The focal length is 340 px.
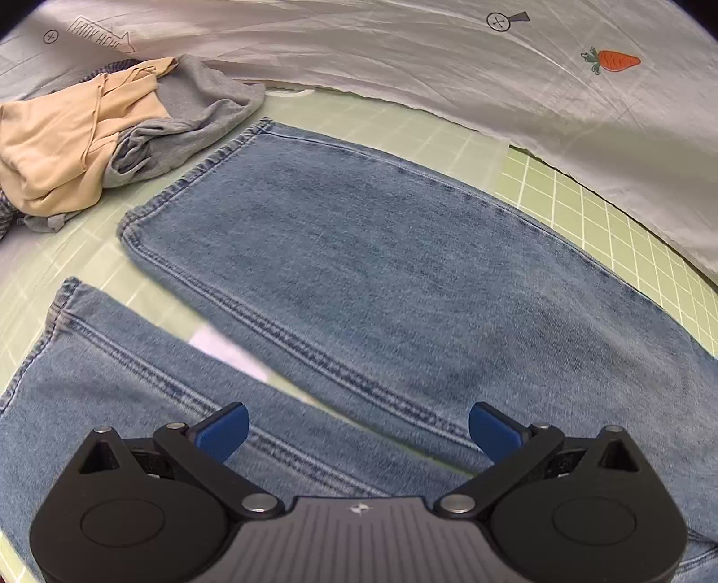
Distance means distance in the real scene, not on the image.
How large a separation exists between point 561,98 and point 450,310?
323 mm

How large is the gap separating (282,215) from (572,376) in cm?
24.9

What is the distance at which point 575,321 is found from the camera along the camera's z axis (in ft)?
0.727

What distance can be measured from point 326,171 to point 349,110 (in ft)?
0.496

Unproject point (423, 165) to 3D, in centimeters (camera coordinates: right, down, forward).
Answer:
(6.5, -16.1, 30.2)

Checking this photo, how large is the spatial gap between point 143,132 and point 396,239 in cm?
26.8

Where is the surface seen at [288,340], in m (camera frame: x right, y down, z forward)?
(-0.041, 0.008, 0.195)

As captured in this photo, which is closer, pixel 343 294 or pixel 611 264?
pixel 343 294

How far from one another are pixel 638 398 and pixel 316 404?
245mm

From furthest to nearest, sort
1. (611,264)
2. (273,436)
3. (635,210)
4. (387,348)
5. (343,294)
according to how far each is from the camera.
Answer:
(635,210)
(611,264)
(343,294)
(387,348)
(273,436)

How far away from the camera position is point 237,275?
0.221m

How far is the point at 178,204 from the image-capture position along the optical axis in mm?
255

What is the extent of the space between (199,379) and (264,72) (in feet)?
1.504

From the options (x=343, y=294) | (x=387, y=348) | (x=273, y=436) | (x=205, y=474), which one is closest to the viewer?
(x=205, y=474)

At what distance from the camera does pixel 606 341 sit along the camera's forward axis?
0.215 metres

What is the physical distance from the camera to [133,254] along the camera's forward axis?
22.2 centimetres

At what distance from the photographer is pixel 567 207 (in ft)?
0.971

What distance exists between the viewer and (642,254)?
277 millimetres

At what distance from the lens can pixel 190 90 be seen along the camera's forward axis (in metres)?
0.342

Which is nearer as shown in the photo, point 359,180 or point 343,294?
point 343,294

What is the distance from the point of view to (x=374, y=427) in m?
0.169

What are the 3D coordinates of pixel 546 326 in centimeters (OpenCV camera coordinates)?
(13.7, -0.1, 21.7)

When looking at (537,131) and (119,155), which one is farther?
(537,131)
